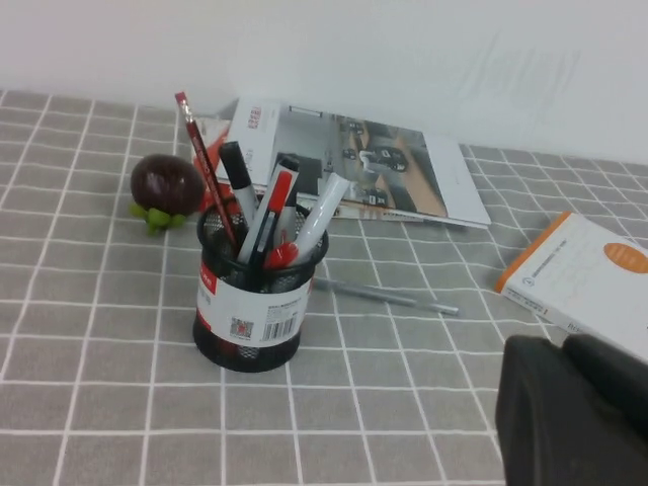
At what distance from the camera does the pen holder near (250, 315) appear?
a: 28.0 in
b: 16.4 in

b

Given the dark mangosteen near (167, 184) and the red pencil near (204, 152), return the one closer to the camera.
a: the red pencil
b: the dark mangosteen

a

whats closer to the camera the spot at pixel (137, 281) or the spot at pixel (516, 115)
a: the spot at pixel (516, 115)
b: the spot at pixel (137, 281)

b

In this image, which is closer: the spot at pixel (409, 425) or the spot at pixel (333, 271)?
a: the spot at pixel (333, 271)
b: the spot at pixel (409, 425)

b

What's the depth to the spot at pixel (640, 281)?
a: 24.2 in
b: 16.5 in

a

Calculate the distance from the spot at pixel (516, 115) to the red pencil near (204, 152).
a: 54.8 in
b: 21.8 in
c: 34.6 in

b

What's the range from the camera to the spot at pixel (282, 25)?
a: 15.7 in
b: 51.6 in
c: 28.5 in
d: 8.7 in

c

